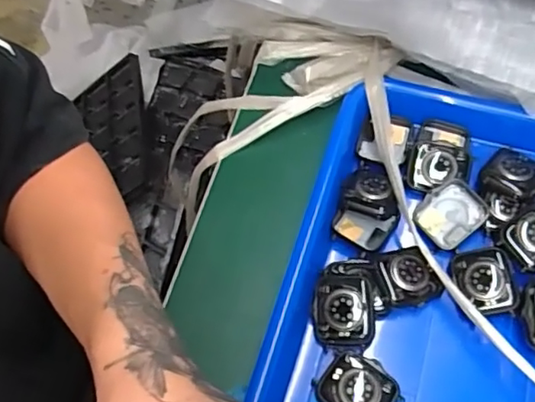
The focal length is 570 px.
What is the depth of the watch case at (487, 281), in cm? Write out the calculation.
Endpoints: (473, 250), (491, 314)
Physical span ≈ 4.2 cm
Apparent span = √((491 - 473)² + (314 - 250)²) = 66 px
Distance = focal length × physical span / apparent span = 570 × 4.2 / 66 = 36.3 cm
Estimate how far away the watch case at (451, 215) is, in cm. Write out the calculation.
Endpoints: (427, 235), (473, 190)
Physical span ≈ 4.4 cm
Apparent span = √((473 - 427)² + (235 - 190)²) = 64 px
Distance = focal length × physical span / apparent span = 570 × 4.4 / 64 = 39.2 cm
